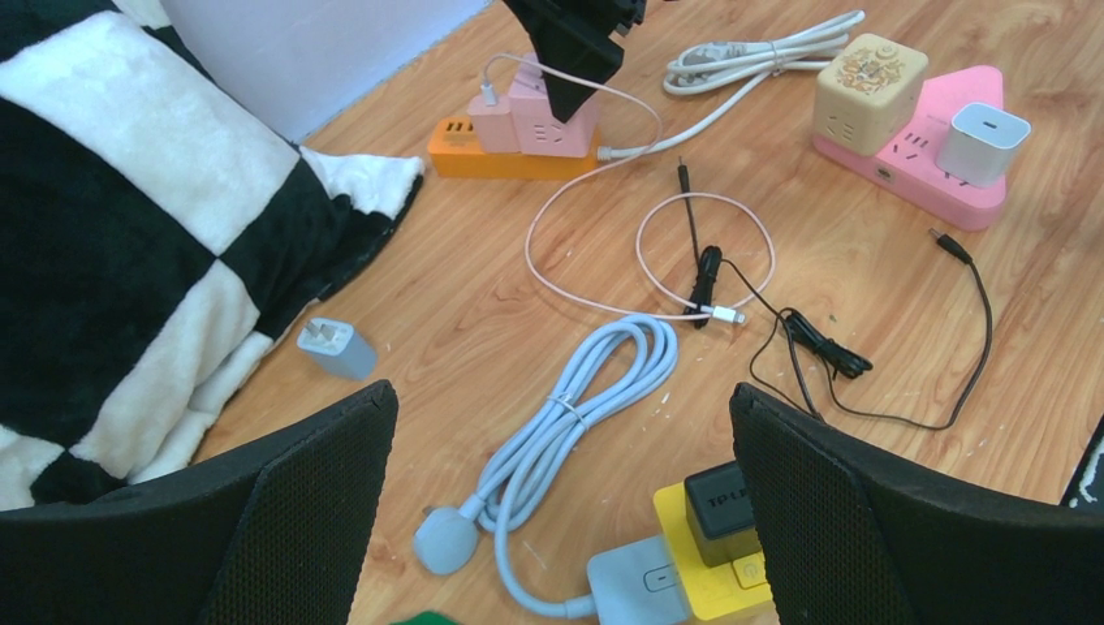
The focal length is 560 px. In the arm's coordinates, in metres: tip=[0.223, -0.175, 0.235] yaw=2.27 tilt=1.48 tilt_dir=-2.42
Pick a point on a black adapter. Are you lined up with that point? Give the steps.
Black adapter: at (719, 504)
Where the gripper would land if lowered straight down: (628, 554)
Offset right in the image ≈ 0.044 m
Offset up in the image ≈ -0.005 m (measured in the arm's xy plane; from this camera angle, the point appears above the landing spot)
Image right, in the arm's axes = (cos(yaw), sin(yaw)) = (cos(2.27), sin(2.27)) = (-0.644, 0.765)
Image up, in the arm's axes = (-sin(yaw), cos(yaw)) = (-0.765, -0.644)
Move = offset right × image right + offset up × image up = 0.044 × (-0.644, 0.765) + (-0.005) × (-0.765, -0.644) = (-0.025, 0.037) m
Goal = tip + move = (0.223, -0.175) + (-0.025, 0.037) = (0.198, -0.138) m
Distance to move = √((-0.025)² + 0.037²) = 0.045 m
Lined up (within 0.02 m)? 0.045 ≥ 0.02, so no
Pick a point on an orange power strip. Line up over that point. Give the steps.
Orange power strip: at (461, 162)
Where the gripper would land if lowered straight down: (628, 554)
Offset right in the image ≈ -0.138 m
Offset up in the image ≈ 0.344 m
Image right, in the arm's axes = (cos(yaw), sin(yaw)) = (cos(2.27), sin(2.27)) = (-0.644, 0.765)
Image up, in the arm's axes = (-sin(yaw), cos(yaw)) = (-0.765, -0.644)
Move = offset right × image right + offset up × image up = -0.138 × (-0.644, 0.765) + 0.344 × (-0.765, -0.644) = (-0.174, -0.327) m
Goal = tip + move = (0.223, -0.175) + (-0.174, -0.327) = (0.049, -0.502) m
Distance to move = √((-0.174)² + (-0.327)²) = 0.370 m
Lined up already (within 0.02 m)? 0.370 ≥ 0.02, so no
